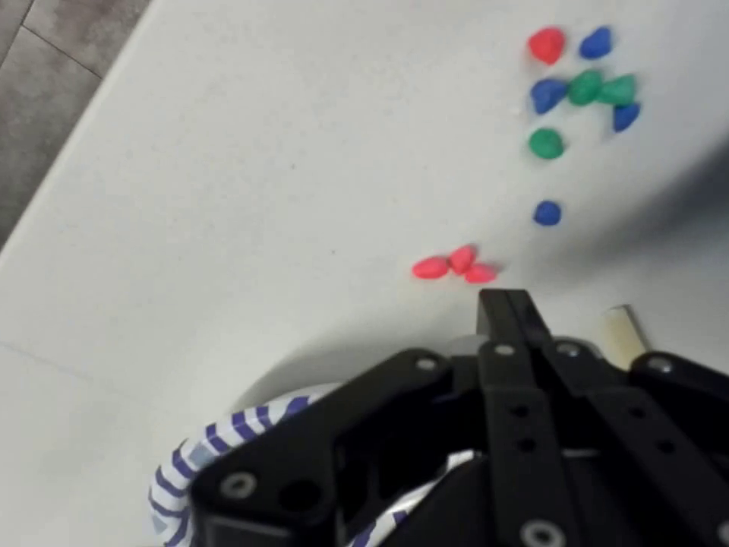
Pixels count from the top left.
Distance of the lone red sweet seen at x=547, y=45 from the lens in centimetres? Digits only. 14.0
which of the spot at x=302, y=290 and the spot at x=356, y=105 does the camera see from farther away spot at x=302, y=290
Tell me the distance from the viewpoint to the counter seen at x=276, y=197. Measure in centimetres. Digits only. 17.0
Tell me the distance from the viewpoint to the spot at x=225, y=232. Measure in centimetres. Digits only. 17.8
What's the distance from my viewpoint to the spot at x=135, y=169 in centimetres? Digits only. 16.4
